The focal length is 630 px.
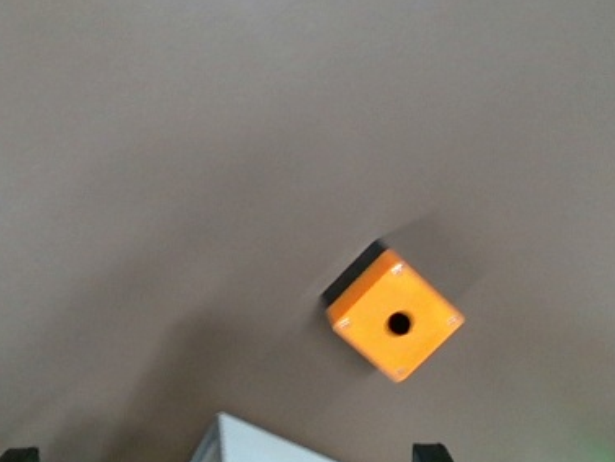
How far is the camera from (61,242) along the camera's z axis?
0.501 meters

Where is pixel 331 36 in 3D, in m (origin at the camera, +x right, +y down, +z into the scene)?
(0.018, -0.150, 0.490)

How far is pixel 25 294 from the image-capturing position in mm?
508

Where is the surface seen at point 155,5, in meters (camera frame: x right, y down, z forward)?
(-0.113, -0.168, 0.463)

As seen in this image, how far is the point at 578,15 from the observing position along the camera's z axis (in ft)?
1.690

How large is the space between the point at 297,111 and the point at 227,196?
8.8 centimetres

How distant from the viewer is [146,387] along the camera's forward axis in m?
0.547

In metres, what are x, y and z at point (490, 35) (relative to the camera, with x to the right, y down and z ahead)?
(0.144, -0.155, 0.508)

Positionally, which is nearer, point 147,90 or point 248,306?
point 147,90

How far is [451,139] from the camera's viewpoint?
0.528 metres

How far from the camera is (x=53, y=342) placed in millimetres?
522

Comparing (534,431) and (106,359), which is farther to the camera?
(534,431)

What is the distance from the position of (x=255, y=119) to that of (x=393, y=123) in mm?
113

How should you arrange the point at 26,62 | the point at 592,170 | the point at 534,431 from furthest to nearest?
1. the point at 534,431
2. the point at 592,170
3. the point at 26,62

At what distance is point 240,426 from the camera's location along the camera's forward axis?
0.552 meters

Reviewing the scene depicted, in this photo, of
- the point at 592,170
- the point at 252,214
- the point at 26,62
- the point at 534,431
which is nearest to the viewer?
the point at 26,62

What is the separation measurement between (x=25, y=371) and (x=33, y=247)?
112mm

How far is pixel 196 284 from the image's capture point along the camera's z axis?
1.735ft

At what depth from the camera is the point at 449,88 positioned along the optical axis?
1.692 ft

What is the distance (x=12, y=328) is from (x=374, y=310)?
300 mm

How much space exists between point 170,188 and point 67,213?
0.278ft

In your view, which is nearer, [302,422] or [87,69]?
[87,69]

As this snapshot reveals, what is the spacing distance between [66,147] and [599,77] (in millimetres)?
436
